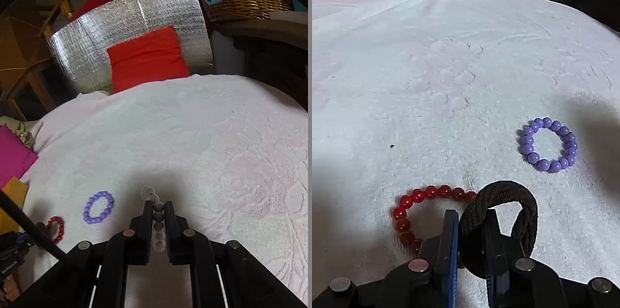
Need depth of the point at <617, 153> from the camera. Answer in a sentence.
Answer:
The z-distance from the camera to the point at <617, 153> is 22.5 cm.
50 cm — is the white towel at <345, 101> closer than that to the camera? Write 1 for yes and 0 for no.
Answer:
1
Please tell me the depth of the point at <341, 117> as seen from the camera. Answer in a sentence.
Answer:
In camera coordinates, the point at <341, 117> has a depth of 20.2 cm.
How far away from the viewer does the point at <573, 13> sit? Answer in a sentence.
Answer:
From the viewpoint of this photo, the point at <573, 13> is 55.5 cm away.
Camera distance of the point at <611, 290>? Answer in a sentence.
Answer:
The depth of the point at <611, 290> is 6.1 cm.
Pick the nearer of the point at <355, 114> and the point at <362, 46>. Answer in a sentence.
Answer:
The nearer to the camera, of the point at <355, 114> and the point at <362, 46>, is the point at <355, 114>.
